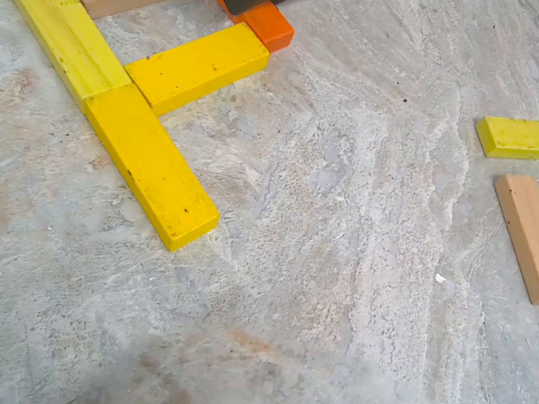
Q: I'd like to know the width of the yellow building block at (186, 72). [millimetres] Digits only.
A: 33
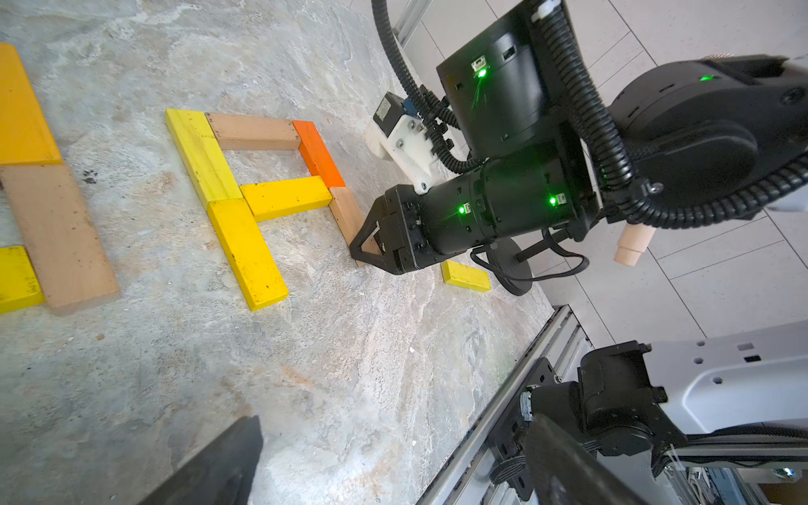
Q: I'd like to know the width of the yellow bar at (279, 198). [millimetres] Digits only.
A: 32
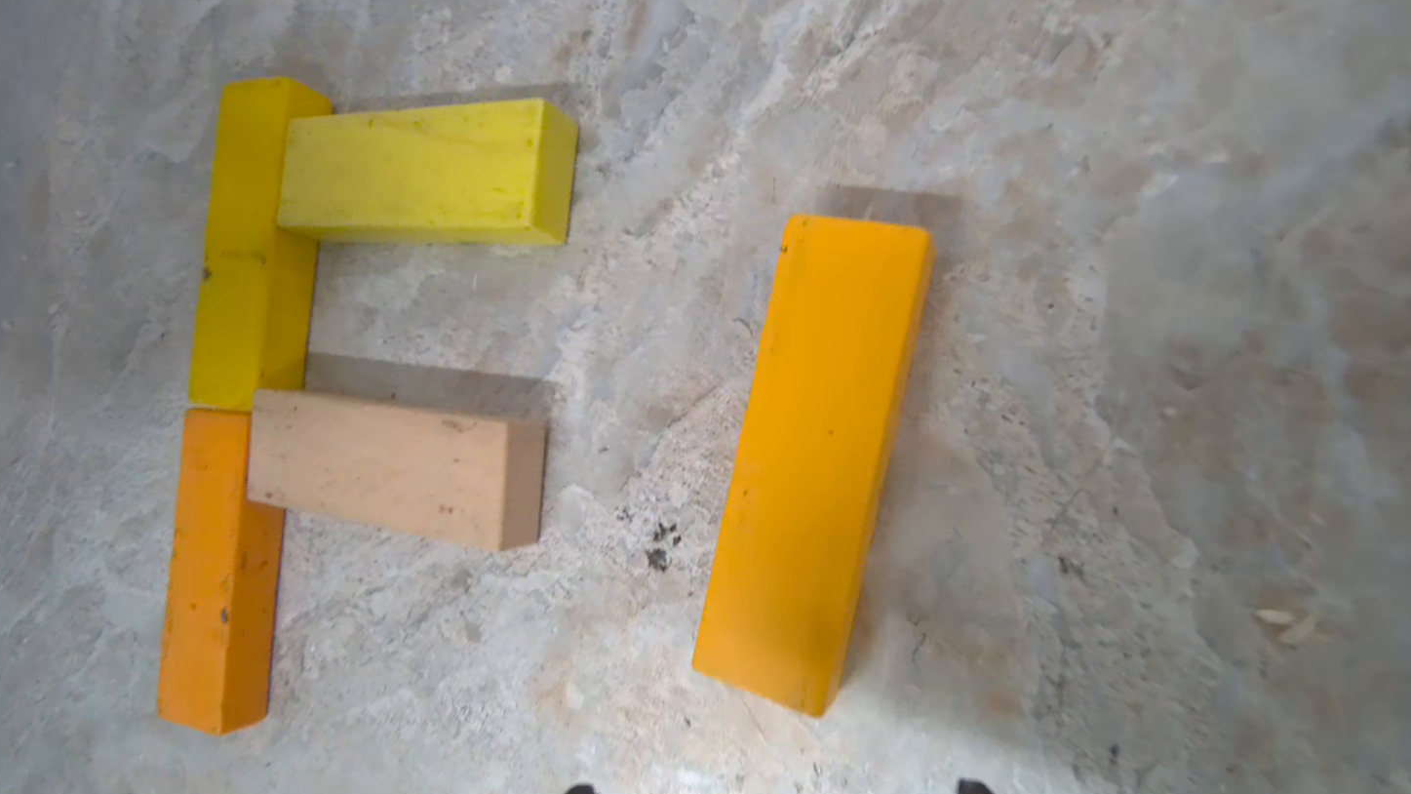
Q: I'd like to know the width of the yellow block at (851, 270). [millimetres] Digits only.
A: 31
